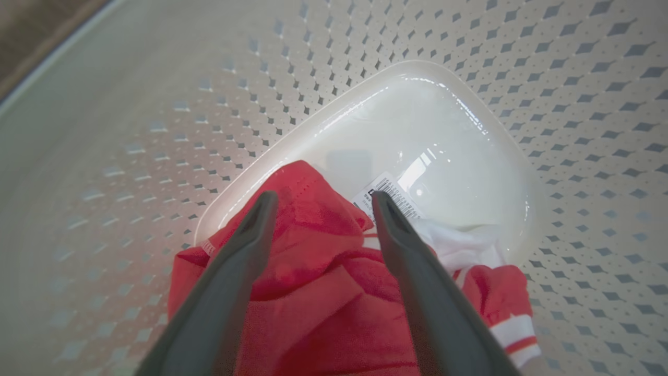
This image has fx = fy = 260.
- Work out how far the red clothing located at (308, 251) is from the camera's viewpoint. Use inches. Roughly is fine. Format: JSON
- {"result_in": 5}
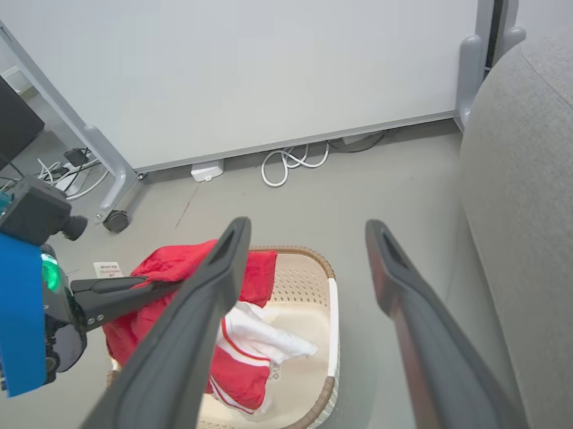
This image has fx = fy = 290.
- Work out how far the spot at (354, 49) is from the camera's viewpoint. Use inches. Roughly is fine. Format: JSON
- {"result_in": 23}
